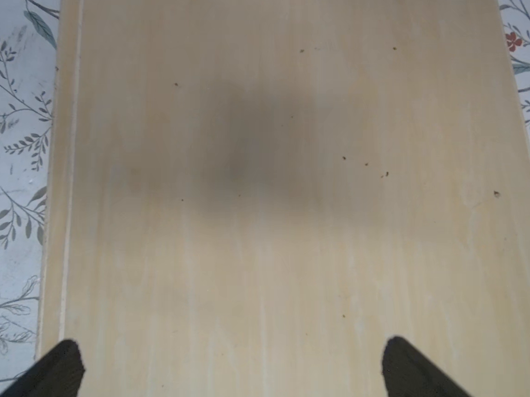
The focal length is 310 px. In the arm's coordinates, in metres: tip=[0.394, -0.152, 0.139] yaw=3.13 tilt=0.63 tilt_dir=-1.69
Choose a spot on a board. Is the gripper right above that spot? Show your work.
Board: pixel (295, 202)
Where the gripper would land: (219, 299)
Gap right in the picture ~ 0.045 m
Gap up in the picture ~ 0.051 m
Picture right, in the arm's axes = (cos(yaw), sin(yaw)) = (cos(3.13), sin(3.13)) = (-1.000, 0.012)
Picture up, in the arm's axes = (-sin(yaw), cos(yaw)) = (-0.012, -1.000)
Move = gap right * picture right + gap up * picture up = 0.045 * (-1.000, 0.012) + 0.051 * (-0.012, -1.000) = (-0.046, -0.050) m
New position = tip + move = (0.394, -0.152) + (-0.046, -0.050) = (0.348, -0.202) m
Distance to move = sqrt((-0.046)**2 + (-0.050)**2) = 0.068 m
Lined up (within 0.02 m)? 0.068 >= 0.02, so no
